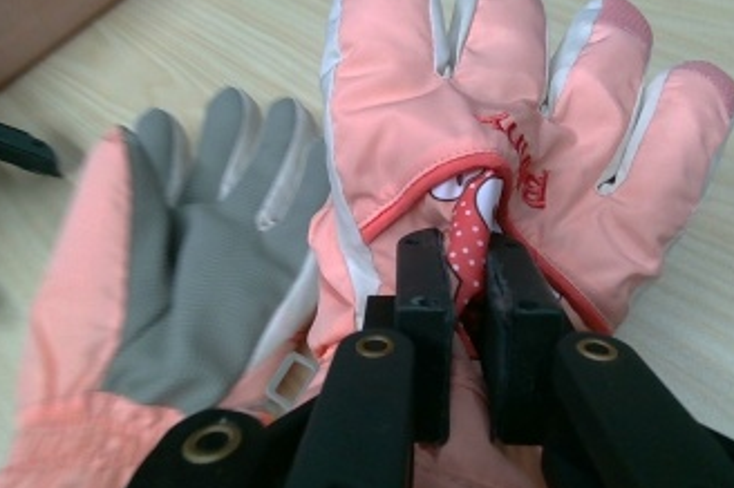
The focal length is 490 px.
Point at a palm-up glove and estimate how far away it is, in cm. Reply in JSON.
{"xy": [177, 296], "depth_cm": 16.5}
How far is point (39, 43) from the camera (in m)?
0.310
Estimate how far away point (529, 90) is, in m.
0.124
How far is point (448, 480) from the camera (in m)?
0.075
